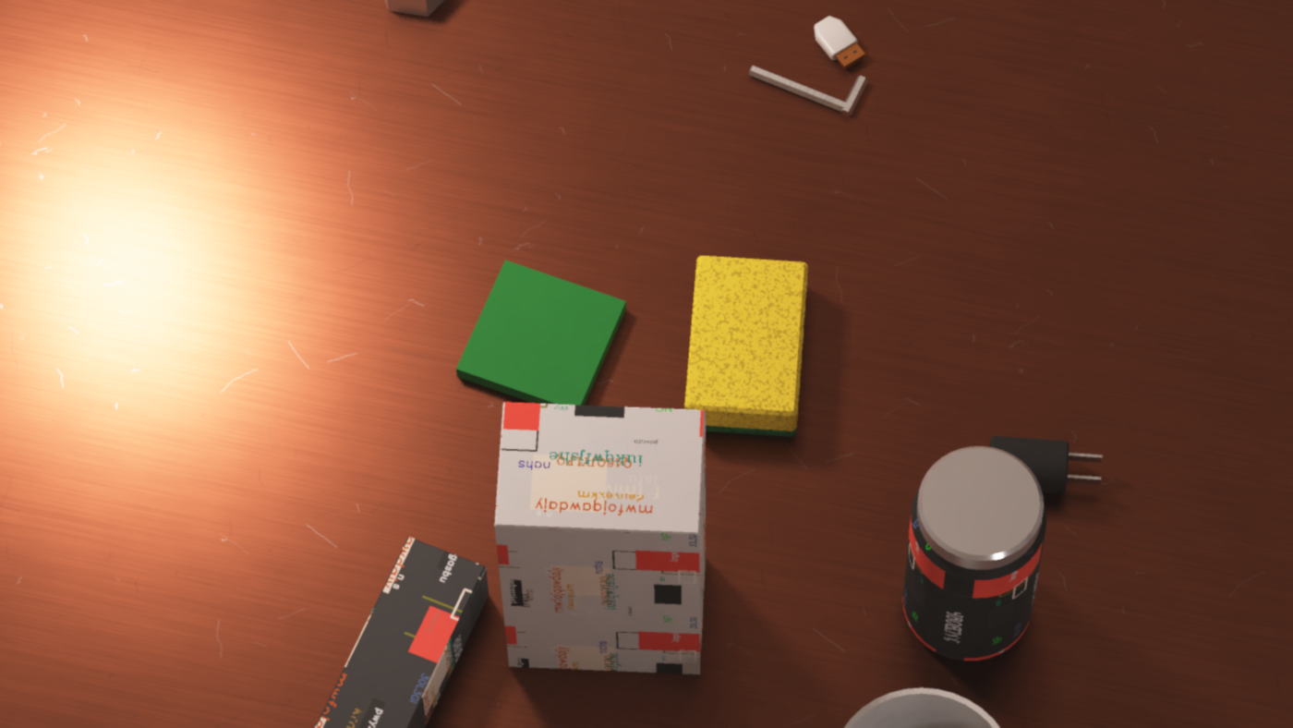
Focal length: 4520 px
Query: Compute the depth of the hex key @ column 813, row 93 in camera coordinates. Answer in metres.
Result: 2.47 m.
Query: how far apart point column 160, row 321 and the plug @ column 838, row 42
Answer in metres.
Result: 0.40 m.
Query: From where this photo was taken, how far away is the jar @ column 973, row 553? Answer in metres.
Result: 2.21 m.
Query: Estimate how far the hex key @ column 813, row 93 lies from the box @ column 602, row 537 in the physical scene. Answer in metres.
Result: 0.39 m.
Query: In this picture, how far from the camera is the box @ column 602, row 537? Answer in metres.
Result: 2.18 m.
